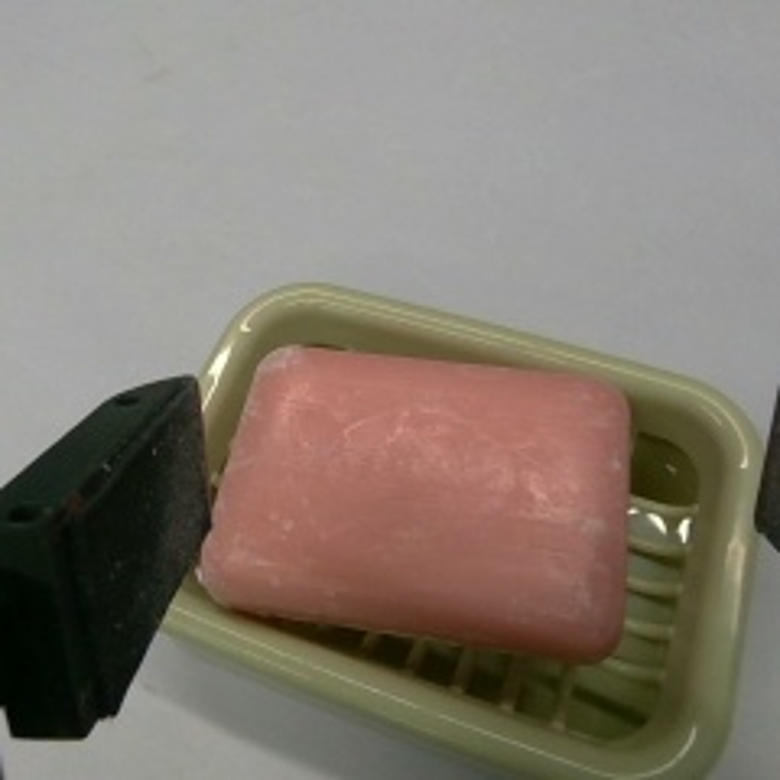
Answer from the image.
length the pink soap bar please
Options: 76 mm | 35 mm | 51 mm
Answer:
76 mm
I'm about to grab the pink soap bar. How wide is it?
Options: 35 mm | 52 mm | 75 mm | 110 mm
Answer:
52 mm
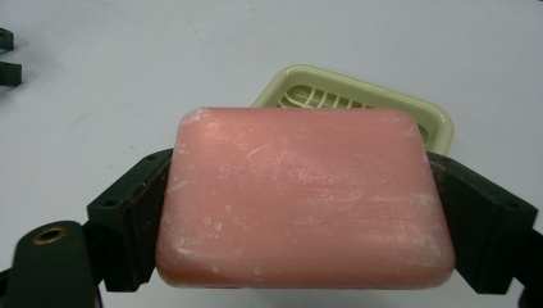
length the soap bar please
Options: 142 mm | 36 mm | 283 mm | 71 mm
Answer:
71 mm
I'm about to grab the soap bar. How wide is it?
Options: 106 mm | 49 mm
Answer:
49 mm
